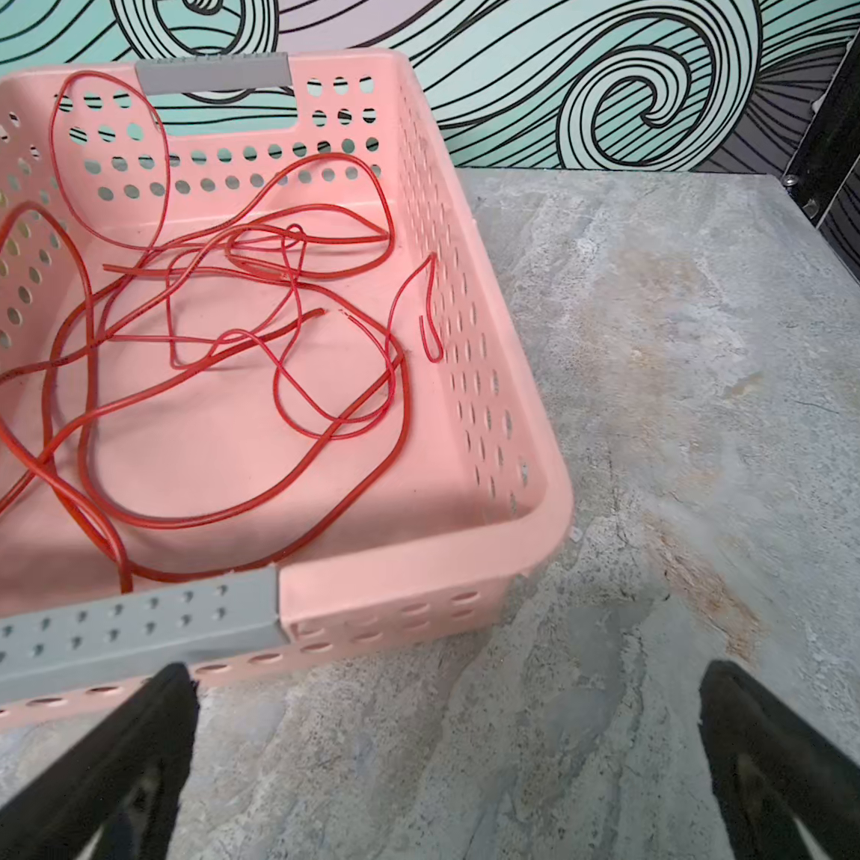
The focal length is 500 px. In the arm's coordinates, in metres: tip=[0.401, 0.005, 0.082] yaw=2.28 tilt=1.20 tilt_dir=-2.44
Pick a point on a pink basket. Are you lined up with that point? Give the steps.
Pink basket: at (407, 568)
Going straight down, the gripper lands at: (431, 771)
Offset right in the picture ≈ -0.007 m
Offset up in the picture ≈ 0.024 m
Picture right, in the arm's axes = (cos(yaw), sin(yaw)) = (cos(2.28), sin(2.28)) = (-0.651, 0.759)
Picture up, in the arm's axes = (-sin(yaw), cos(yaw)) = (-0.759, -0.651)
Move = offset right × picture right + offset up × picture up = -0.007 × (-0.651, 0.759) + 0.024 × (-0.759, -0.651) = (-0.014, -0.021) m
New position = tip + move = (0.401, 0.005) + (-0.014, -0.021) = (0.387, -0.016) m
Length of the move = √((-0.014)² + (-0.021)²) = 0.025 m
Lined up (within 0.02 m)? 0.025 ≥ 0.02, so no
